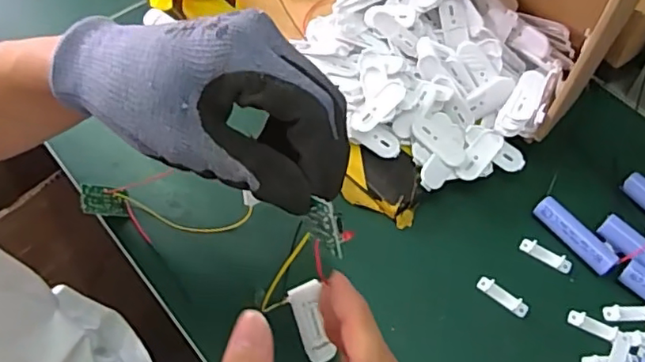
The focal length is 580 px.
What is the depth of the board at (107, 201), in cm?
43.2
